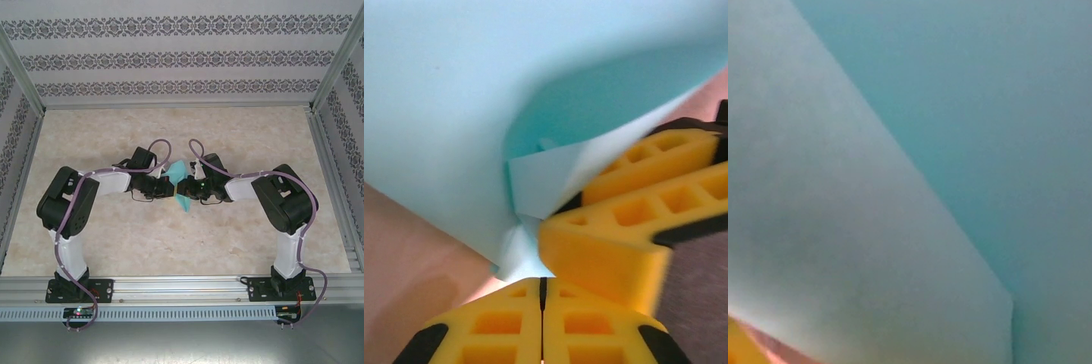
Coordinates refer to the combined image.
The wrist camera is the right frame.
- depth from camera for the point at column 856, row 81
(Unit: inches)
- Looks like 4.3 inches.
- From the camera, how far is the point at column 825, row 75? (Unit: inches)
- Around 2.4 inches.
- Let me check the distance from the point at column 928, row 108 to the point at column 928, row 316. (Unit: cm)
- ~4.1 centimeters
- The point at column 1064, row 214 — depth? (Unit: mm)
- 76 millimeters or so.
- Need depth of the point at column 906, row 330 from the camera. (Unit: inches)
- Its depth is about 2.7 inches.
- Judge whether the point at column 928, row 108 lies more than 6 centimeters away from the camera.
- yes
